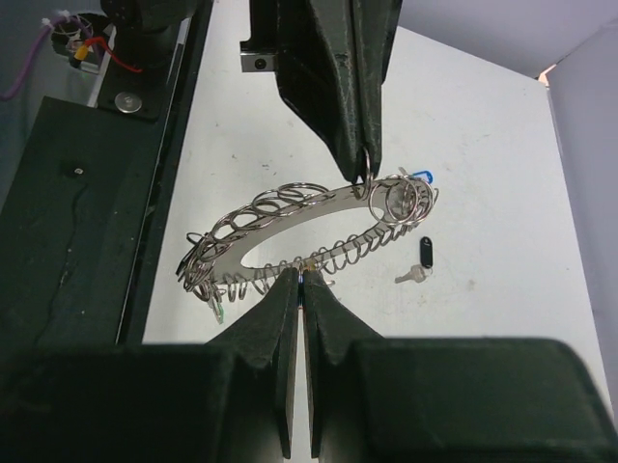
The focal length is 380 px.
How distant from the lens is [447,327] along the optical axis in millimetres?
526

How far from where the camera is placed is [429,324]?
51.8 cm

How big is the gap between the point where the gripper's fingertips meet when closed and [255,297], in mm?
308

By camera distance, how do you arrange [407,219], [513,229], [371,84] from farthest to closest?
[513,229], [407,219], [371,84]

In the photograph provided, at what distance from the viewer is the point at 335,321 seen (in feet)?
0.298

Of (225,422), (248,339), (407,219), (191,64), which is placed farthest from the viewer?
(191,64)

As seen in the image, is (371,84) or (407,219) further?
(407,219)

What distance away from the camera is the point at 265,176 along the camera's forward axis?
1.649ft

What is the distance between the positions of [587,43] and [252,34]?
85.9cm

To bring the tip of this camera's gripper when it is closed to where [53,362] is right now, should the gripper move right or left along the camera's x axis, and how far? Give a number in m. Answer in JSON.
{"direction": "left", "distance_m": 0.019}

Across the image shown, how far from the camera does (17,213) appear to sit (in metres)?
0.384

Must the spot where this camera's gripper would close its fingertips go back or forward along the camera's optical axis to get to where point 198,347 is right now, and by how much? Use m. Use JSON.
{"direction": "back", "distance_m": 0.116}

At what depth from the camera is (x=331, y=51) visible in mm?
145

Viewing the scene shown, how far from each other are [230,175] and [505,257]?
0.450 metres

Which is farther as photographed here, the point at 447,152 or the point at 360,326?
the point at 447,152

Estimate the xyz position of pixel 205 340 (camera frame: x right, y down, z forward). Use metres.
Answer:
(-0.110, 0.120, 0.410)

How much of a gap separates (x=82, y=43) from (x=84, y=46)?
1.1 cm

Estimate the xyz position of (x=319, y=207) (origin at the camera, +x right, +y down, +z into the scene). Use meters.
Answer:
(0.005, -0.009, 0.161)

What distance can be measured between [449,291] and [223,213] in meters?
0.337

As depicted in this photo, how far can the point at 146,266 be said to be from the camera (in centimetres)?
41.6

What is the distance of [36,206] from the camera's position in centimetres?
39.2

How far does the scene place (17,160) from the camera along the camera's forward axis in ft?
1.319

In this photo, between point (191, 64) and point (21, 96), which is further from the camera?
point (191, 64)

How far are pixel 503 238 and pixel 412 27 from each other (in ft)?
1.494

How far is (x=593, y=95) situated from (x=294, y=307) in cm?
87.0

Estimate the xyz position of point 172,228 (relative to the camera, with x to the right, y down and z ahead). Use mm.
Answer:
(-155, -2, 437)

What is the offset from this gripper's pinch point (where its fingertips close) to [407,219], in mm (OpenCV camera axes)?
(48, -24, 21)
